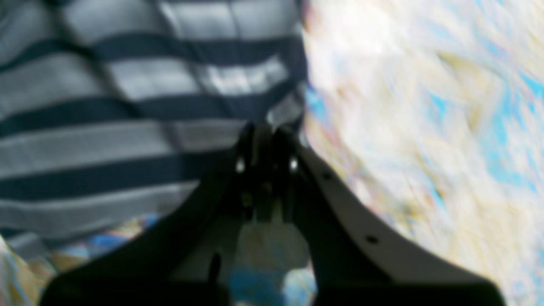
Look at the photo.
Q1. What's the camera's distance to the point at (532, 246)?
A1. 0.168 m

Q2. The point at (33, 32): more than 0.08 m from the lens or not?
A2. yep

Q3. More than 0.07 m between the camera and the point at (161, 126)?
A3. yep

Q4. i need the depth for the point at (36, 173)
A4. 0.120 m

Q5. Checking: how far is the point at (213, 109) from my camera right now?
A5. 0.128 m

